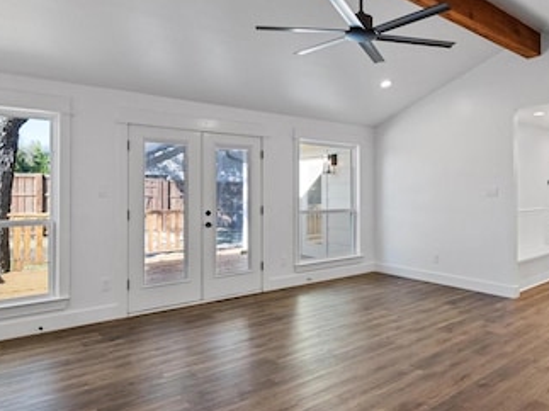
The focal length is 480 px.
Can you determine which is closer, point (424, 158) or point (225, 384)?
point (225, 384)

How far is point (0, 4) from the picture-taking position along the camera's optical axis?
373 cm

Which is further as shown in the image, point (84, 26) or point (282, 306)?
point (282, 306)

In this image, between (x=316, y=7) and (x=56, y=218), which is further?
(x=56, y=218)

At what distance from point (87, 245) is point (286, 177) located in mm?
2557

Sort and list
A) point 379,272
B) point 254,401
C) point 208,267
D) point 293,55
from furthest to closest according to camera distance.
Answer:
point 379,272, point 208,267, point 293,55, point 254,401

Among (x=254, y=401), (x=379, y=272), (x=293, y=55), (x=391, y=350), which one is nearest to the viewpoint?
(x=254, y=401)

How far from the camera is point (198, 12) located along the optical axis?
397 centimetres

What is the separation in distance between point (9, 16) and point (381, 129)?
16.3 feet

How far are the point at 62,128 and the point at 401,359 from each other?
151 inches

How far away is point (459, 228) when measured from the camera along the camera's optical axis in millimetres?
6093

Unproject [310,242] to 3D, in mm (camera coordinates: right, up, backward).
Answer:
(555, -524, -7003)

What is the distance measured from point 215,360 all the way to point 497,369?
7.07 feet

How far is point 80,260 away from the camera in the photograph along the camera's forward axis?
5197 mm

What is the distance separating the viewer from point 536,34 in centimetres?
486

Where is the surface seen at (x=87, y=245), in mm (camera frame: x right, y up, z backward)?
(-1808, -388, -5226)

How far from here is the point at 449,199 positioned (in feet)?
20.4

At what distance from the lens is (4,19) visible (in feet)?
12.8

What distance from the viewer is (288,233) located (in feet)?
21.8

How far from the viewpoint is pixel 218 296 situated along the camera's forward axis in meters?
6.10

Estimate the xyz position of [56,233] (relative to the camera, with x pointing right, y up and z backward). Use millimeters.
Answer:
(-2039, -259, -5099)

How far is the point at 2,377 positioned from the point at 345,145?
4.96 m

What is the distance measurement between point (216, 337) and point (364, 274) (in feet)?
11.1
